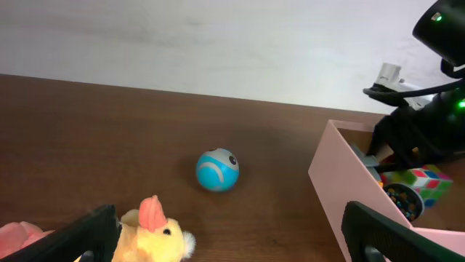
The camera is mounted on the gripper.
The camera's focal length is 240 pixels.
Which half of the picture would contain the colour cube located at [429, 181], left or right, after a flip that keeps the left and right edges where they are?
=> right
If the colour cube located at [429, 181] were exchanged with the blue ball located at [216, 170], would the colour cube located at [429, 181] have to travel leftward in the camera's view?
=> yes
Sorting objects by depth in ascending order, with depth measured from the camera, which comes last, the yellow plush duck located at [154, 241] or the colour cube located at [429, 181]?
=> the colour cube
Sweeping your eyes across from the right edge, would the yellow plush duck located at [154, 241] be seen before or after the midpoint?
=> after
